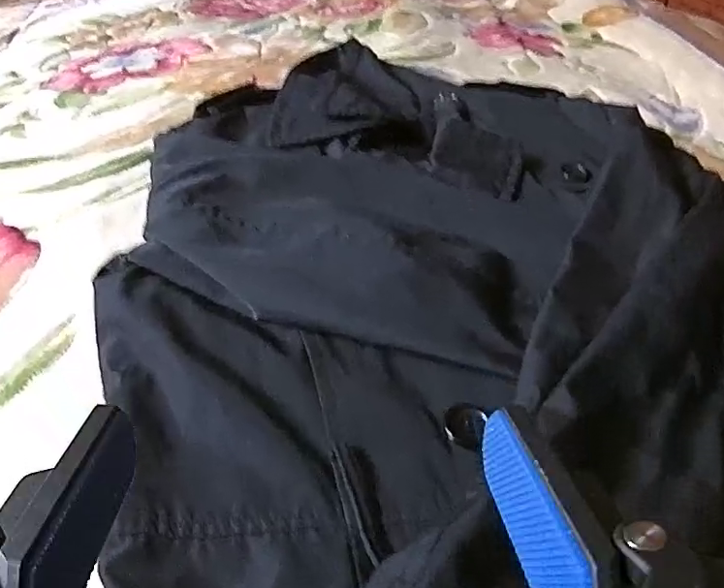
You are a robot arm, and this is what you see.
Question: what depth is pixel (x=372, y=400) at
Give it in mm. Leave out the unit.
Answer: 258

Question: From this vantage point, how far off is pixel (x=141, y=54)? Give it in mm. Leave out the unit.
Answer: 681

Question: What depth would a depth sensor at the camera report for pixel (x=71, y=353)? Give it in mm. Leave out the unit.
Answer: 285

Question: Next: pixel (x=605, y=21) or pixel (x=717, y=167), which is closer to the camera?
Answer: pixel (x=717, y=167)

